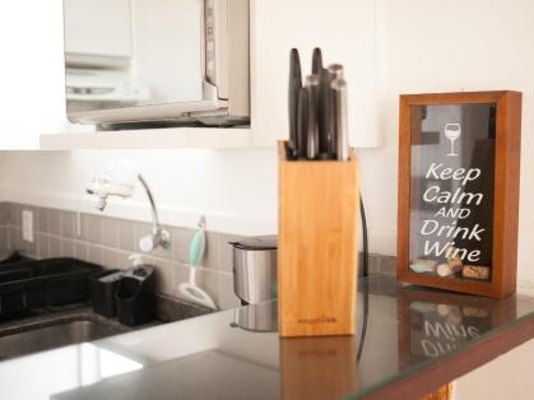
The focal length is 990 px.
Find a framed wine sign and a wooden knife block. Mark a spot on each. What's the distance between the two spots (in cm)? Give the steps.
Framed wine sign: at (460, 192), depth ≈ 164.9 cm
Wooden knife block: at (317, 246), depth ≈ 141.6 cm
Gap in the image plane ≈ 25.0 cm
Depth gap = 164.9 − 141.6 = 23.3 cm
Total distance = √(gap in the image plane² + depth gap²) = √(25.0² + 23.3²) = 34.2 cm
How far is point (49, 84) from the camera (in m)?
2.43
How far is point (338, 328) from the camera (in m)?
1.45
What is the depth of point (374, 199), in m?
1.88
